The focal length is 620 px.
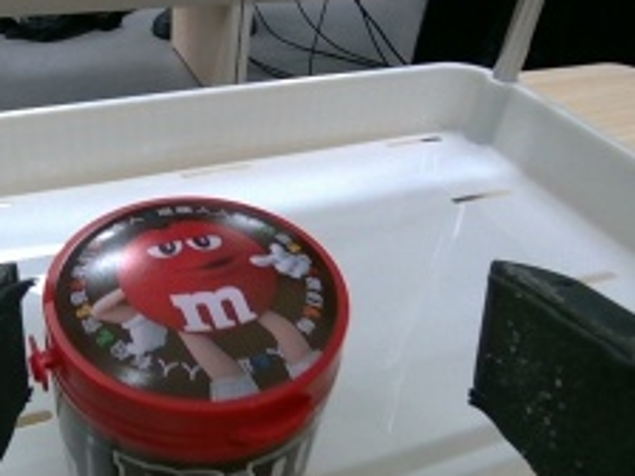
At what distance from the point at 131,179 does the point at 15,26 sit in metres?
1.98

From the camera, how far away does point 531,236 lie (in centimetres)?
30.1

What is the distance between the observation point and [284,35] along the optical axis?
2.04m

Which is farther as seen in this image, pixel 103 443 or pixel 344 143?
pixel 344 143

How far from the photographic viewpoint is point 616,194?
302 millimetres

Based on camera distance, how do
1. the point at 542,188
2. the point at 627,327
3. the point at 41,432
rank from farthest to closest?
1. the point at 542,188
2. the point at 41,432
3. the point at 627,327

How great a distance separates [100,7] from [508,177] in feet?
4.75

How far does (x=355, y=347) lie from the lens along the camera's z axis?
0.23m

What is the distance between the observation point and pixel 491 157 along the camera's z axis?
355 millimetres

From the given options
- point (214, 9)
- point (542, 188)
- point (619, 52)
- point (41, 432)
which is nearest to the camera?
point (41, 432)

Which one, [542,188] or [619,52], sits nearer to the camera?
[542,188]

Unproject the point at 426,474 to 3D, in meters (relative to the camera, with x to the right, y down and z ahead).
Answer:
(0.026, 0.058, 0.156)

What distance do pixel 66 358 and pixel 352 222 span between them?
0.639ft

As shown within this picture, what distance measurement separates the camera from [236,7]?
5.637ft

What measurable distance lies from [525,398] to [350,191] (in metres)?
0.22

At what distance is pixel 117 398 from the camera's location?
108 mm

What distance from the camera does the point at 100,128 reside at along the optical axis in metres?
0.27

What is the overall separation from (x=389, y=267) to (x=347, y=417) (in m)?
0.08

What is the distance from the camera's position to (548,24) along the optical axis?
146.3 cm

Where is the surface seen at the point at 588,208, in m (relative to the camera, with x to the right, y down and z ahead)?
(0.123, -0.014, 0.314)

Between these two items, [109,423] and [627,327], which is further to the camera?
[109,423]

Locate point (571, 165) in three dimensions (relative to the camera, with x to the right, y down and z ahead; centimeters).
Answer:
(11.8, -3.4, 32.0)

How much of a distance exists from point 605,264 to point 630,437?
0.23m
